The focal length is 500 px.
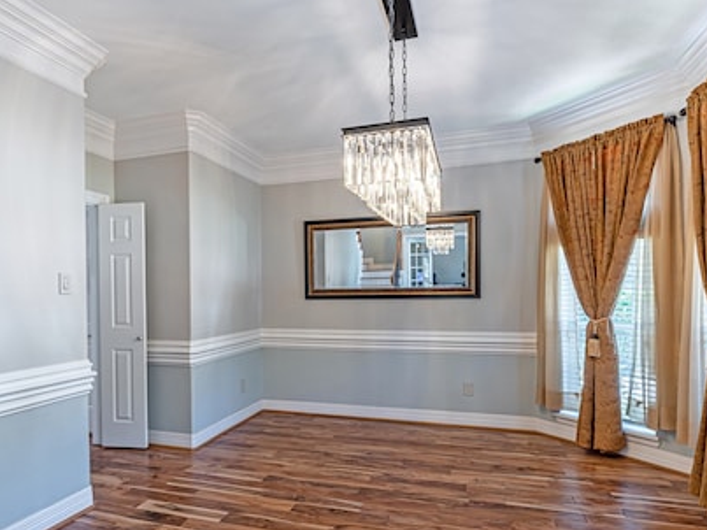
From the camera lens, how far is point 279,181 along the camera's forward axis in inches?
206

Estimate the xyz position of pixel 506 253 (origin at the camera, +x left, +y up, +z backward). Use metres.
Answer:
(-1.33, 0.10, -4.80)

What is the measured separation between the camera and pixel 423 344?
4.94 m

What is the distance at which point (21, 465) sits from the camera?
2.36m

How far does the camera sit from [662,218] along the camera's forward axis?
12.3 feet

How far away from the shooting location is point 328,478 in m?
3.43

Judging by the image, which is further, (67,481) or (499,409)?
(499,409)

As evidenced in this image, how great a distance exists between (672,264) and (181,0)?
11.4 feet

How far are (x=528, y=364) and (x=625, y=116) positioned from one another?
2.14 m

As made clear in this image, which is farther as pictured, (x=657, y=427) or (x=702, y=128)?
(x=657, y=427)

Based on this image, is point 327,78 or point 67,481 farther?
point 327,78

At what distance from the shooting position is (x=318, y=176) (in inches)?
202

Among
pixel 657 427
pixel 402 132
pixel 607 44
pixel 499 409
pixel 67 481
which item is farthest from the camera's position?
pixel 499 409

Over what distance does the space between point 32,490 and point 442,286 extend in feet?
11.9

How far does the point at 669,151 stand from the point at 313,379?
3455mm

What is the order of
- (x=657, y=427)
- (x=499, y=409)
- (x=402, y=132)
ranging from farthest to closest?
1. (x=499, y=409)
2. (x=657, y=427)
3. (x=402, y=132)

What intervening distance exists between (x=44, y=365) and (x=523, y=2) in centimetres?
308

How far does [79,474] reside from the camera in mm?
2753

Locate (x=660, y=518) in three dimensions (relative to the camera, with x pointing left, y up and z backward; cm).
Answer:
(-163, -138, -305)

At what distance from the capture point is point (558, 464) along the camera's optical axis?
153 inches

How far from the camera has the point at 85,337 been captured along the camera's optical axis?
9.10 ft

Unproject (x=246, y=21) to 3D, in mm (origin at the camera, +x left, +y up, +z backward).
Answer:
(570, 1275, -2582)

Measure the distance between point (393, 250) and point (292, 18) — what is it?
9.05ft
